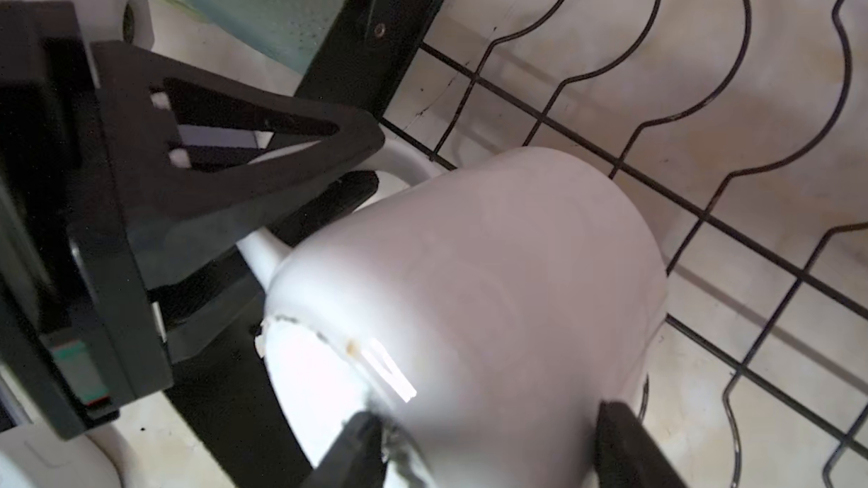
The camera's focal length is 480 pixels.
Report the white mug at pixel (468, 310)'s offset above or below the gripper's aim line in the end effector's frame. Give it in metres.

Up: 0.028 m.

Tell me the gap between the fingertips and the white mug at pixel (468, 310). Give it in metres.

0.029 m.

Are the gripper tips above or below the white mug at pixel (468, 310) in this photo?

Below.

